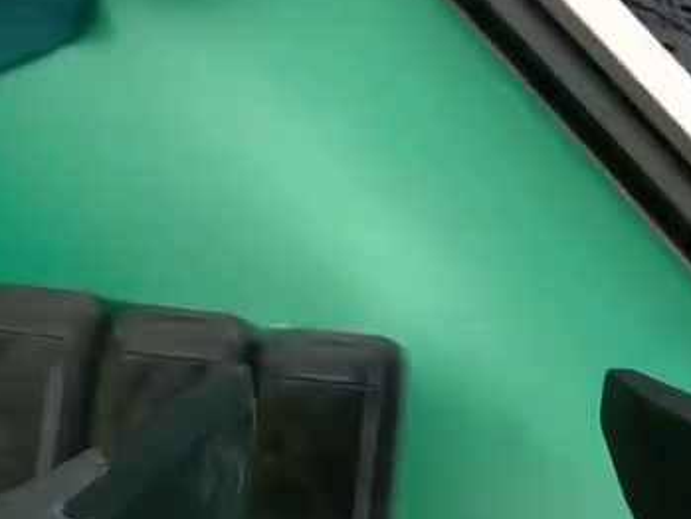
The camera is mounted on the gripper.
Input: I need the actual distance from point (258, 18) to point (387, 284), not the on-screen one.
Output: 0.108 m.
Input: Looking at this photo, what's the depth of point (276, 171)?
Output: 0.230 m.
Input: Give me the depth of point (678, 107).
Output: 0.210 m.
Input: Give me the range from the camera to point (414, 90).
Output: 0.231 m.
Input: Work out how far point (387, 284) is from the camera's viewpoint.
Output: 0.221 m.
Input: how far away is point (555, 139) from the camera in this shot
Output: 0.225 m.
